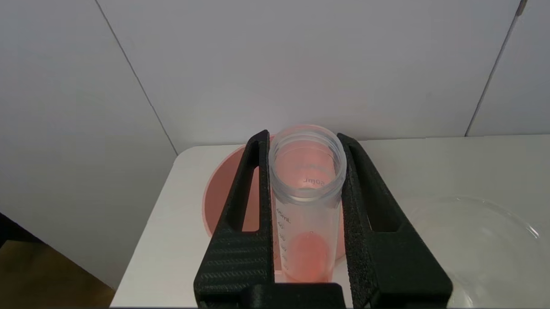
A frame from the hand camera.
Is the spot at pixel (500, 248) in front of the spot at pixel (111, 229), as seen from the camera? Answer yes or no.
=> Yes
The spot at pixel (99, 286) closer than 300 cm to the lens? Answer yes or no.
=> Yes
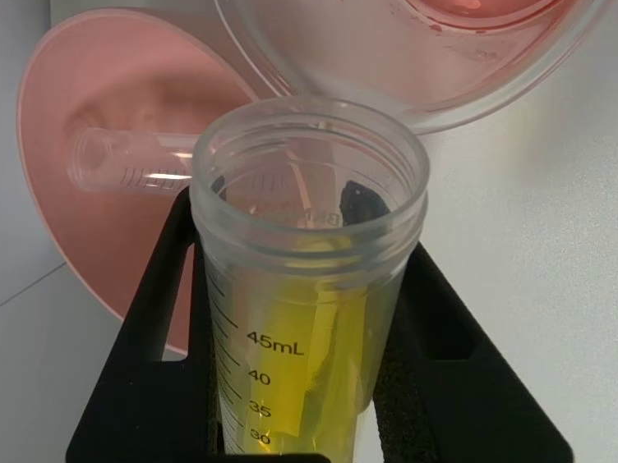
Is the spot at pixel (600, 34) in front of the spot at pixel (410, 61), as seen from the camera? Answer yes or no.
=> Yes
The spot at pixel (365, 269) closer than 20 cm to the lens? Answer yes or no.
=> Yes
